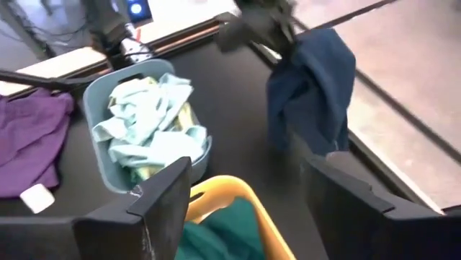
If a pan meant to centre the dark towel seen at [311, 79] went the wrong way, which edge of the view would the dark towel seen at [311, 79] drift toward, right or left?
right
Which direction, right or left, would a camera pan that heads away from the dark cloth seen at [34, 115]?
right
